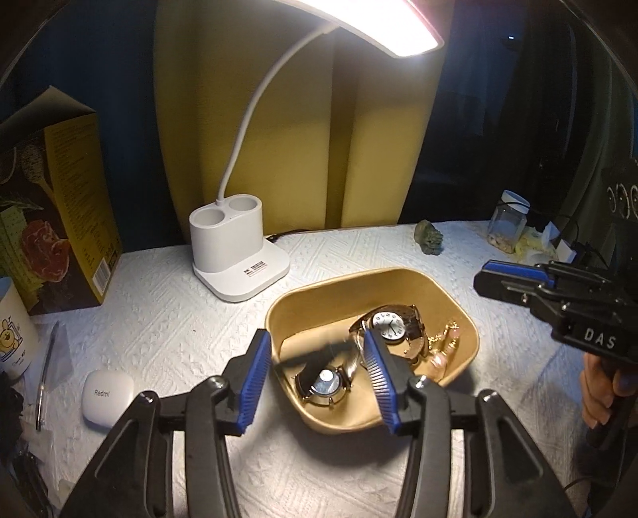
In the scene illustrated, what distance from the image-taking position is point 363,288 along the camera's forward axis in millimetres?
224

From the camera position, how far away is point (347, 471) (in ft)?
0.433

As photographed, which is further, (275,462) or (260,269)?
(260,269)

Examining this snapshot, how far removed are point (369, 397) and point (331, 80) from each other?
0.341m

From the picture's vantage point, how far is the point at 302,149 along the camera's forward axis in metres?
0.285

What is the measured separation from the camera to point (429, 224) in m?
0.358

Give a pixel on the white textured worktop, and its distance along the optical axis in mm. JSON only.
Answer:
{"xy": [158, 319], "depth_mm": 212}

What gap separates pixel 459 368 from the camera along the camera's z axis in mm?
144

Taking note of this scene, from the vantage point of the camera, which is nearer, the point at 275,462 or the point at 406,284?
the point at 275,462

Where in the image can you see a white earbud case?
(107,393)

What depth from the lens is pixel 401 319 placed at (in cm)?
23.4

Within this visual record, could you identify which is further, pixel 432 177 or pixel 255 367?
pixel 432 177

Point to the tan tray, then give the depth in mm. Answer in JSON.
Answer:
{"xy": [402, 279], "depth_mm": 233}

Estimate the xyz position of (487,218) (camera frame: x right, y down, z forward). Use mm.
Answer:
(420, -131, 485)

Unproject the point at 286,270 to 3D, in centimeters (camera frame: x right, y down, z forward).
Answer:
(-3.5, -0.2, 28.5)

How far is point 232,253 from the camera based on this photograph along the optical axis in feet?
0.861

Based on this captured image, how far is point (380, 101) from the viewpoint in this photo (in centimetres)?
24.9

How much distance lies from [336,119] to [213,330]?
0.980ft

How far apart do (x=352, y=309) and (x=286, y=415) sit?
116 millimetres

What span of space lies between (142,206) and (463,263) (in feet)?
1.646
